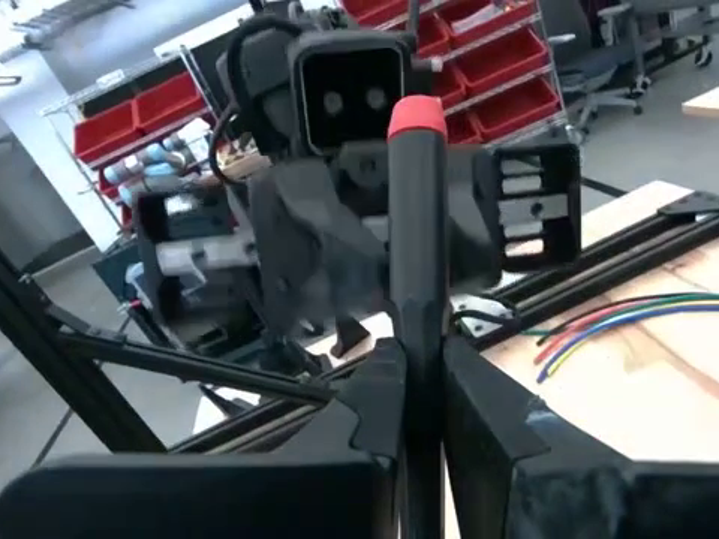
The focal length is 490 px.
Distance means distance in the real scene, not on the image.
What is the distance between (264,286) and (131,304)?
7.844ft

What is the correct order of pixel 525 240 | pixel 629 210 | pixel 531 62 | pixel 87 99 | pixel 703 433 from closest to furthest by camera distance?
pixel 525 240, pixel 703 433, pixel 629 210, pixel 531 62, pixel 87 99

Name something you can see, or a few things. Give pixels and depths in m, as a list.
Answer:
- red end cap (415,122): 0.107 m

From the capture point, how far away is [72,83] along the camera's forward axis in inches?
166.87

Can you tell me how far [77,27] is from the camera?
13.507ft

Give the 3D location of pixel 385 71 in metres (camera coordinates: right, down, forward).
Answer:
(0.011, -0.083, 0.202)

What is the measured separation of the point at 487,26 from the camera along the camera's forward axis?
3.138m

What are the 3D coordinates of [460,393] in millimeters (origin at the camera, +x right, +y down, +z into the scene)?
(16, 20, 78)

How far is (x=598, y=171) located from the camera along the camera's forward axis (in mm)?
2806

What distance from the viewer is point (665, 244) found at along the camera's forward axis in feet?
1.797

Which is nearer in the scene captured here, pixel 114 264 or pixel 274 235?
pixel 274 235

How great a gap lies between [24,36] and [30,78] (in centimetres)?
33.5

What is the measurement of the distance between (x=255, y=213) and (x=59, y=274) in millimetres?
5540

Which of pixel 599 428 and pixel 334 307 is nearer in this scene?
pixel 334 307

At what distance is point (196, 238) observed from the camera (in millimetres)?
198

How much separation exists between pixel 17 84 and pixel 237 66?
5.036 meters

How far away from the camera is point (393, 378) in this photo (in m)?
0.081

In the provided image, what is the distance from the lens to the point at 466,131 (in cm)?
336.1
